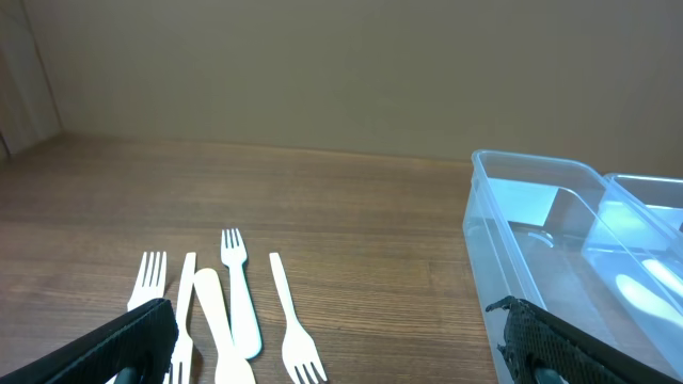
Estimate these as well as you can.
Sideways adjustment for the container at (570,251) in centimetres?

27.1 cm to the right

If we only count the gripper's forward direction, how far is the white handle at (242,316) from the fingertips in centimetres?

14.6 cm

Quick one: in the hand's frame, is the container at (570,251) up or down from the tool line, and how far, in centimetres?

16.9 cm down

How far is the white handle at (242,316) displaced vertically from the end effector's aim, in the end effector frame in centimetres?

15.0 cm down

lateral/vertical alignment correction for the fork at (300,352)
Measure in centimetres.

3.2 cm to the left / 15.8 cm down

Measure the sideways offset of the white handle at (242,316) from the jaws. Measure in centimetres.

8.4 cm to the left

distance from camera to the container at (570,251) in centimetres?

40.8 cm

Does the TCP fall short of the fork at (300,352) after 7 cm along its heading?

yes

